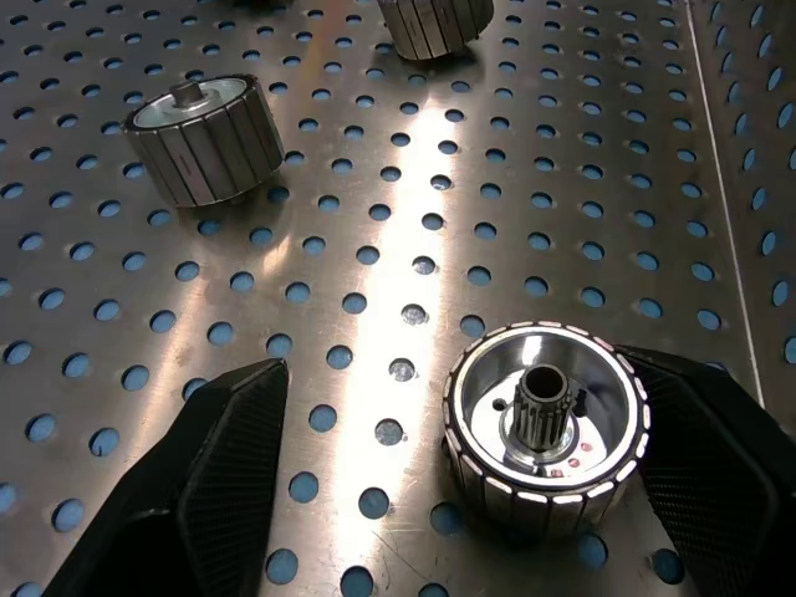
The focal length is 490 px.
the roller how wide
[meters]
0.036 metres

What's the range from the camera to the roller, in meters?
0.088 metres

